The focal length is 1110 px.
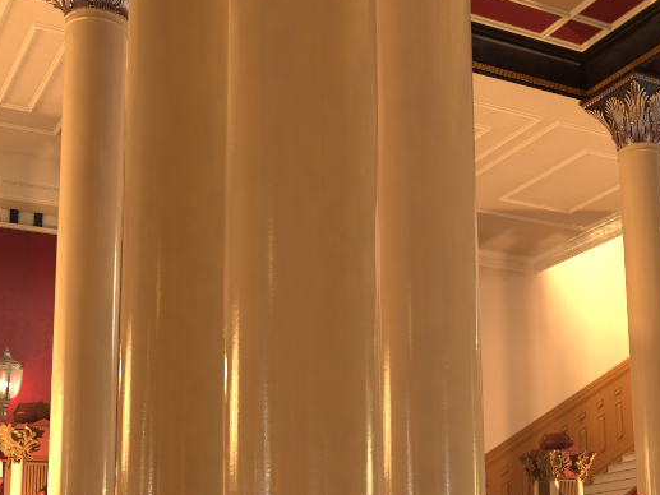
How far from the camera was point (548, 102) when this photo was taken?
33.2 feet

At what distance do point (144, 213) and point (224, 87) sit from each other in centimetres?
45

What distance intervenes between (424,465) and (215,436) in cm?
69

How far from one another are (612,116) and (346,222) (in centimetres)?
687

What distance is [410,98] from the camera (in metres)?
3.72

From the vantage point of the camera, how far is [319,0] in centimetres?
257

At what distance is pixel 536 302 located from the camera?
14315 millimetres

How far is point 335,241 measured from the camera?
2.41 meters

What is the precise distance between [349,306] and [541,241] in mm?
11734

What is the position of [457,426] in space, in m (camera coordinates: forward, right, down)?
(3.39, 0.40, 0.55)

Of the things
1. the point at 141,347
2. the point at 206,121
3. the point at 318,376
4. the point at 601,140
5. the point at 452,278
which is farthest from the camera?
the point at 601,140

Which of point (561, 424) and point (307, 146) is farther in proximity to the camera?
point (561, 424)

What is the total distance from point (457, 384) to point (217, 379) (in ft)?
2.58

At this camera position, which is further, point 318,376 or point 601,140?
point 601,140

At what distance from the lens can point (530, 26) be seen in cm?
863

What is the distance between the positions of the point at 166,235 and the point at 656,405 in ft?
18.9

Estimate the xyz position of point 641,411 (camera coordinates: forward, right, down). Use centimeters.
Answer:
(807, 235, 121)

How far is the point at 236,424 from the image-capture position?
233cm

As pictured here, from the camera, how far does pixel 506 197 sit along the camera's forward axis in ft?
40.3

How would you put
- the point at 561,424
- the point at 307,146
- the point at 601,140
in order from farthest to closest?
1. the point at 561,424
2. the point at 601,140
3. the point at 307,146

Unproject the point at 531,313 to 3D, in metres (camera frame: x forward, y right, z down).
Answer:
(14.23, 2.63, 0.84)

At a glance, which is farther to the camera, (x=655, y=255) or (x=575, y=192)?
(x=575, y=192)

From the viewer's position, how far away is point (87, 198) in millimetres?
6512
